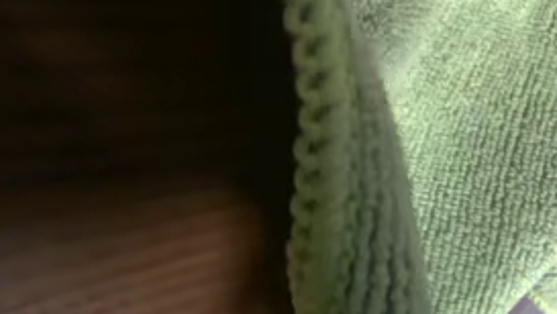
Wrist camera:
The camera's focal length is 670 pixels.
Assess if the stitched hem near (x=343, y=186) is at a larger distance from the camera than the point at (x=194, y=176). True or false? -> False.
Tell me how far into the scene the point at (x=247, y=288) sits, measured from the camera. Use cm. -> It's roughly 12.8 cm from the lens.
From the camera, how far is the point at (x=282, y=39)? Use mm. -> Maybe 99 mm.
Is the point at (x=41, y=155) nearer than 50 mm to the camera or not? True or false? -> False.
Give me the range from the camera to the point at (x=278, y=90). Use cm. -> I'd estimate 10.5 cm.
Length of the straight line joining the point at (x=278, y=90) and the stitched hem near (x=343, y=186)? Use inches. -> Around 1.2 in.
